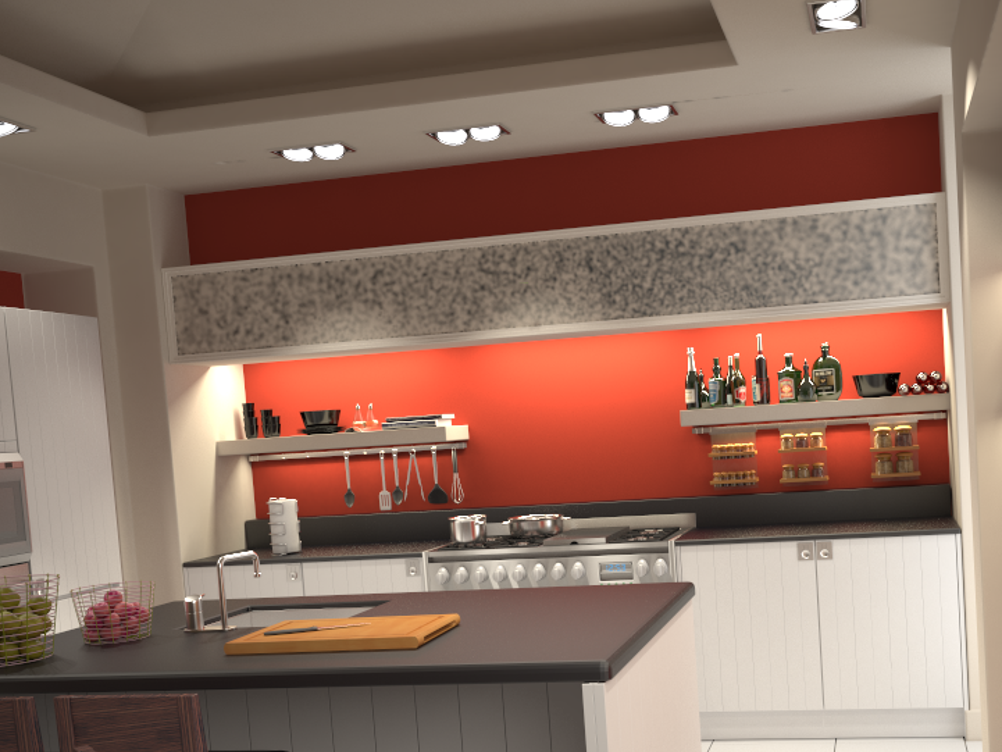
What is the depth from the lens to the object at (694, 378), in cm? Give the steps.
Edge pixels: (692, 347), (691, 408)
Real size across the line of sight ≈ 32.2 cm
Size in pixels = sqrt((692 - 691)^2 + (408 - 347)^2) = 61 px
Focal length ≈ 1230 px
Distance from the camera = focal length * real size / size in pixels = 1230 * 32.2 / 61 = 649.3 cm
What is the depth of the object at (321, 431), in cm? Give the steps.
Edge pixels: (303, 432), (344, 429)
Real size across the line of sight ≈ 24.0 cm
Size in pixels = sqrt((344 - 303)^2 + (432 - 429)^2) = 41 px
Distance from the camera = focal length * real size / size in pixels = 1230 * 24.0 / 41 = 720.0 cm
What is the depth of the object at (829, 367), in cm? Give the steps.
Edge pixels: (827, 342), (827, 400)
Real size across the line of sight ≈ 30.3 cm
Size in pixels = 400 - 342 = 58 px
Distance from the camera = focal length * real size / size in pixels = 1230 * 30.3 / 58 = 642.6 cm
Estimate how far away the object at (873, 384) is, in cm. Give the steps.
Edge pixels: (853, 381), (899, 378)
Real size across the line of sight ≈ 24.2 cm
Size in pixels = sqrt((899 - 853)^2 + (381 - 378)^2) = 46 px
Distance from the camera = focal length * real size / size in pixels = 1230 * 24.2 / 46 = 647.1 cm
